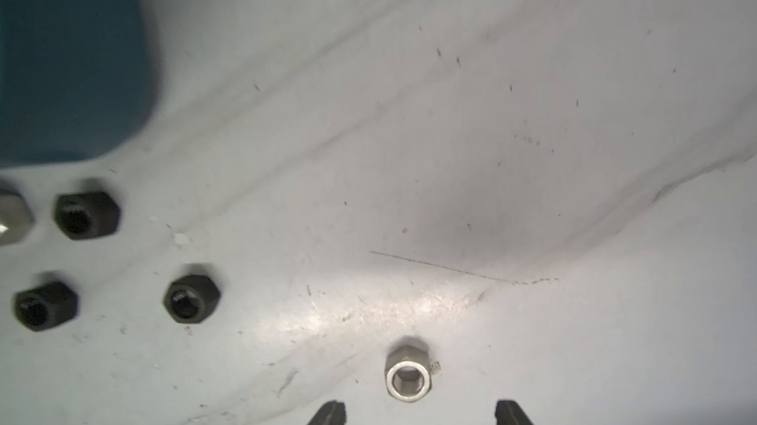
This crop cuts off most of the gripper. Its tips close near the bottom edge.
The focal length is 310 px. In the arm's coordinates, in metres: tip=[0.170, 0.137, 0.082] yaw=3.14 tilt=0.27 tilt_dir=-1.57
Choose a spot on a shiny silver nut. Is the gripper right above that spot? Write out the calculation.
Shiny silver nut: pixel (409, 378)
Where the gripper would land: (423, 316)
Offset right in the image ≈ -0.008 m
Offset up in the image ≈ -0.033 m
Image right, in the arm's axes = (cos(yaw), sin(yaw)) = (cos(3.14), sin(3.14)) = (-1.000, 0.002)
Image up, in the arm's axes = (-sin(yaw), cos(yaw)) = (-0.002, -1.000)
Move = offset right × image right + offset up × image up = -0.008 × (-1.000, 0.002) + (-0.033) × (-0.002, -1.000) = (0.008, 0.033) m
Goal = tip + move = (0.170, 0.137) + (0.008, 0.033) = (0.178, 0.170) m
Length of the move = √(0.008² + 0.033²) = 0.034 m
Lined up (within 0.02 m)? 0.034 ≥ 0.02, so no
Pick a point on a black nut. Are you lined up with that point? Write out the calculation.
Black nut: pixel (86, 213)
Where the gripper would land: (423, 316)
Offset right in the image ≈ -0.161 m
Offset up in the image ≈ 0.051 m
Image right, in the arm's axes = (cos(yaw), sin(yaw)) = (cos(3.14), sin(3.14)) = (-1.000, 0.002)
Image up, in the arm's axes = (-sin(yaw), cos(yaw)) = (-0.002, -1.000)
Move = offset right × image right + offset up × image up = -0.161 × (-1.000, 0.002) + 0.051 × (-0.002, -1.000) = (0.161, -0.051) m
Goal = tip + move = (0.170, 0.137) + (0.161, -0.051) = (0.331, 0.086) m
Length of the move = √(0.161² + (-0.051)²) = 0.169 m
Lined up (within 0.02 m)? 0.169 ≥ 0.02, so no
